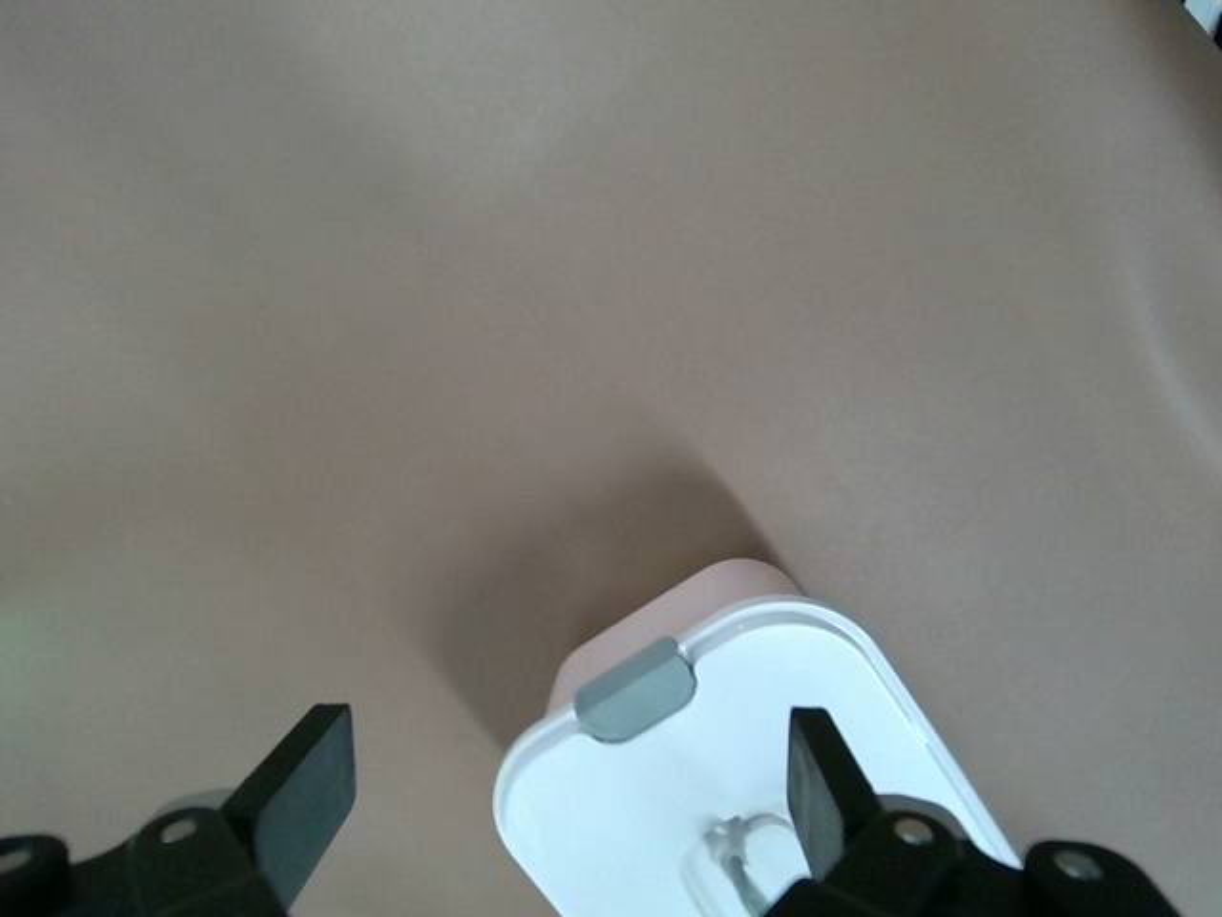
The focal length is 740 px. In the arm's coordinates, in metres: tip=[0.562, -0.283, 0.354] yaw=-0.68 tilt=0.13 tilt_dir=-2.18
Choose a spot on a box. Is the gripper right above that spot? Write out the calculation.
Box: pixel (726, 765)
Going straight down, the gripper lands at: (596, 444)
Gap right in the image ≈ 0.070 m
Gap up in the image ≈ -0.150 m
Image right, in the arm's axes = (cos(yaw), sin(yaw)) = (cos(-0.68), sin(-0.68)) = (0.778, -0.629)
Image up, in the arm's axes = (-sin(yaw), cos(yaw)) = (0.629, 0.778)
Move = gap right × image right + gap up × image up = 0.070 × (0.778, -0.629) + (-0.150) × (0.629, 0.778) = (-0.040, -0.161) m
Target = tip + move = (0.562, -0.283) + (-0.040, -0.161) = (0.522, -0.444) m
Distance to move = √((-0.040)² + (-0.161)²) = 0.166 m
Lined up (within 0.02 m)? 0.166 ≥ 0.02, so no
